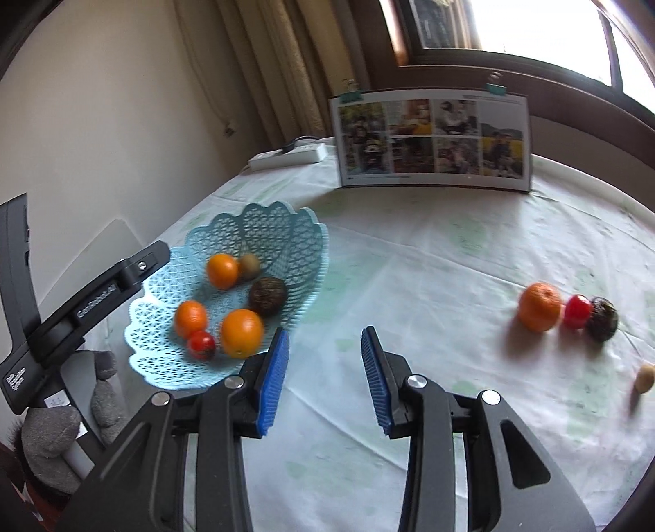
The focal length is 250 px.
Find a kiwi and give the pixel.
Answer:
(645, 379)

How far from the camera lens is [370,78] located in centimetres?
63.2

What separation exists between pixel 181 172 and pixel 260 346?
0.748 meters

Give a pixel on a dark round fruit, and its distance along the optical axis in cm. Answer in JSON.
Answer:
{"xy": [267, 296], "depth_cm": 21.4}

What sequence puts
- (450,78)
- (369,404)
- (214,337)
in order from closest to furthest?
(369,404), (214,337), (450,78)

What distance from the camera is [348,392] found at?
0.160 meters

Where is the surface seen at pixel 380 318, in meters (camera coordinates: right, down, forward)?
(0.045, 0.039, 0.197)

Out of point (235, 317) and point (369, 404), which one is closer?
point (369, 404)

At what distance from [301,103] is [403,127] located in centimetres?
52.1

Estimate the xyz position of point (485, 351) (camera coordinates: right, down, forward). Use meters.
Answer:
(0.116, 0.059, 0.149)

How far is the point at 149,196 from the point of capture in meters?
0.627

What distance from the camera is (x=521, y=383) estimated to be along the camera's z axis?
122 mm

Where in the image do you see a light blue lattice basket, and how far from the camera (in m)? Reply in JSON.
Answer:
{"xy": [283, 229], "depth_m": 0.264}

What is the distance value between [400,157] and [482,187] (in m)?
0.125

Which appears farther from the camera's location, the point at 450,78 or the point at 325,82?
the point at 325,82

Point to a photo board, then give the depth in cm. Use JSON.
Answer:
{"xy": [434, 139], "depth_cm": 28.6}

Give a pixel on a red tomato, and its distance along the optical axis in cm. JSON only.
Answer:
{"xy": [202, 345], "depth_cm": 19.3}

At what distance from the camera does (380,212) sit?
30.1 cm

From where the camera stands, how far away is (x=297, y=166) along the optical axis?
1.614 feet

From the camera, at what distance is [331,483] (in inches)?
4.56

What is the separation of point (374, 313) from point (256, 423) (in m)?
0.152

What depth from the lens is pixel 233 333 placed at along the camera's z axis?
0.593 ft
